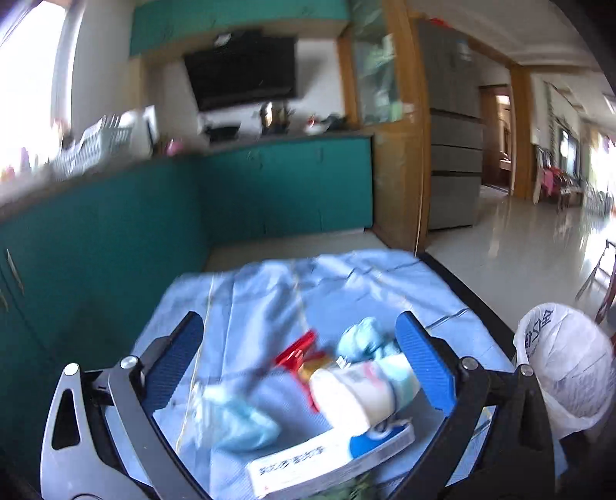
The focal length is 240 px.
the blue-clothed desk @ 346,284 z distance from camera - 39.3 cm.
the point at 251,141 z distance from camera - 146.3 cm.
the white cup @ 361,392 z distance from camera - 14.8 cm.
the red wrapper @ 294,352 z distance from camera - 24.0 cm.
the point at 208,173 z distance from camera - 150.6 cm.
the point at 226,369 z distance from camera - 25.2 cm.
